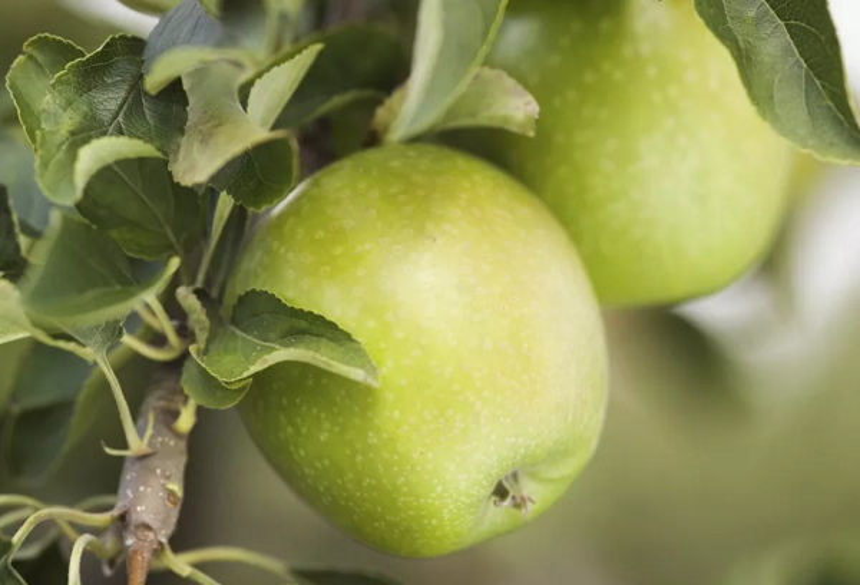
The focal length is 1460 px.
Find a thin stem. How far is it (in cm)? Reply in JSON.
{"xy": [231, 558], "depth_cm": 30.7}
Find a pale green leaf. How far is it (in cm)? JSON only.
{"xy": [280, 341], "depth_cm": 25.1}
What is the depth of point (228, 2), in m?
0.282
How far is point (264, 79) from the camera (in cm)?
26.1
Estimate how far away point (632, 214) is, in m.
0.321
